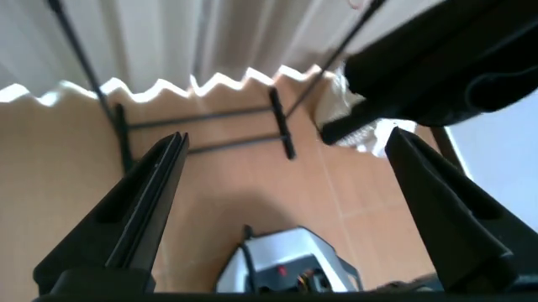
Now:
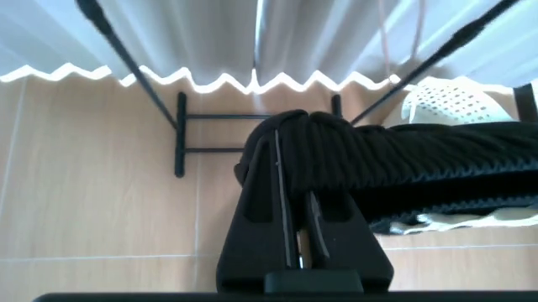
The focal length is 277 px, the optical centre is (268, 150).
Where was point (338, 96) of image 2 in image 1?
[275, 90]
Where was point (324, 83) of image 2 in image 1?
[259, 79]
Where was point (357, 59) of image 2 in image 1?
[286, 52]
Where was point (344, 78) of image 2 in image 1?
[276, 72]
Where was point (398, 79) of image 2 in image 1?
[319, 68]
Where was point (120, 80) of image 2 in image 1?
[39, 99]
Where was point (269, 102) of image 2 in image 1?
[210, 103]
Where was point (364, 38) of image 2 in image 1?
[291, 28]
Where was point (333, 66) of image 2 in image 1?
[265, 61]
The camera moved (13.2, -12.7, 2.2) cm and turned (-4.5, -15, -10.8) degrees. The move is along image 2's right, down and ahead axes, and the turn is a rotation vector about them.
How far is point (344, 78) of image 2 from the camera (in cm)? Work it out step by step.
Match in image 1: (276, 72)
Lens distortion: small
Corrected for the turn = (276, 72) rotated by (4.5, 15, 10.8) degrees = (370, 54)
Parallax in x = 370 - 344 = 26 px
Pixels from centre = 370 - 268 = 102 px
Depth = (focal length * move right - pixels from centre * move ahead) / parallax = (277 * 13.2 - 102 * 2.2) / 26 = (3656.4 - 224.4) / 26 = 3432 / 26 = 132.0 cm
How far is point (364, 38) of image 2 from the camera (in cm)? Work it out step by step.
Match in image 1: (291, 28)
Lens distortion: small
Corrected for the turn = (291, 28) rotated by (4.5, 15, 10.8) degrees = (398, 6)
Parallax in x = 398 - 364 = 34 px
Pixels from centre = 398 - 268 = 130 px
Depth = (focal length * move right - pixels from centre * move ahead) / parallax = (277 * 13.2 - 130 * 2.2) / 34 = (3656.4 - 286) / 34 = 3370.4 / 34 = 99.1 cm
